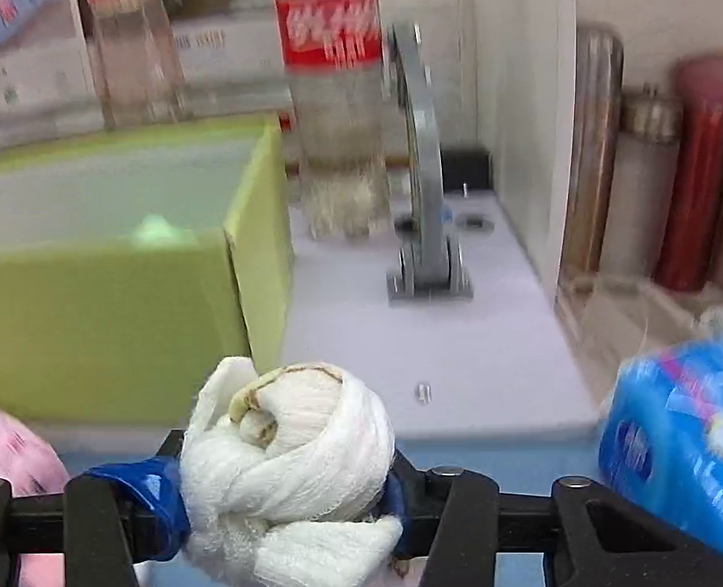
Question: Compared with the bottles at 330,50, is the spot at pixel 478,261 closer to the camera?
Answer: no

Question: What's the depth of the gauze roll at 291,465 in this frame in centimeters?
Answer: approximately 10.0 centimetres

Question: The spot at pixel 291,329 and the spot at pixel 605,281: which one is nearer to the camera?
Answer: the spot at pixel 291,329

